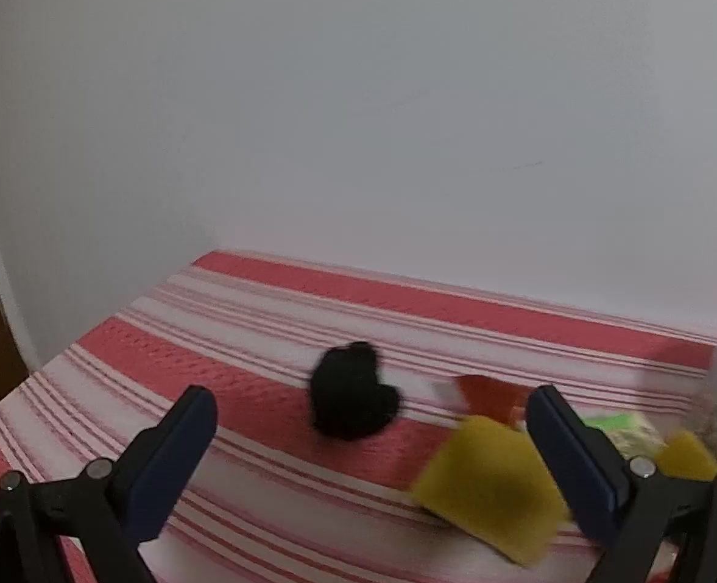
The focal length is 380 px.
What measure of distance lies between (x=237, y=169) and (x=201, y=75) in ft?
0.401

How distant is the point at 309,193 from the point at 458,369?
0.233 m

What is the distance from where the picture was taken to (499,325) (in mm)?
308

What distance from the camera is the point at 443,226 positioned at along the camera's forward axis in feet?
1.148

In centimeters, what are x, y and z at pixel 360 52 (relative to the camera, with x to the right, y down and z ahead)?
(0.0, -21.9, 29.1)

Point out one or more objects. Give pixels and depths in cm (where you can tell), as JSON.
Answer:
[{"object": "green packet", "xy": [625, 429], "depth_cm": 16.9}, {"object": "yellow sponge", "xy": [482, 480]}, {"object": "red packet", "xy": [488, 392], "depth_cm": 21.0}]

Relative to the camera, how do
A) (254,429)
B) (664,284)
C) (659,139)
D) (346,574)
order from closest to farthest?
(346,574), (254,429), (659,139), (664,284)

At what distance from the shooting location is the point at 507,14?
0.768ft

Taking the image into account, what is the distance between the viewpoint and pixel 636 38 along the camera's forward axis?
0.652 feet

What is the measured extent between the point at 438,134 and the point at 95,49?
1.675 ft

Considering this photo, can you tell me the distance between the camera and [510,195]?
0.315m

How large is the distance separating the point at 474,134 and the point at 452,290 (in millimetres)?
152

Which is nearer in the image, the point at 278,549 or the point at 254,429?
the point at 278,549

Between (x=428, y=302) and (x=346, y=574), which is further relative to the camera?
(x=428, y=302)

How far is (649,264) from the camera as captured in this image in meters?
0.292

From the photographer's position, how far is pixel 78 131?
0.433m

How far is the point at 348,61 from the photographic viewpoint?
299mm

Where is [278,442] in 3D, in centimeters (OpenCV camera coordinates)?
(-4.5, 8.5, 19.4)
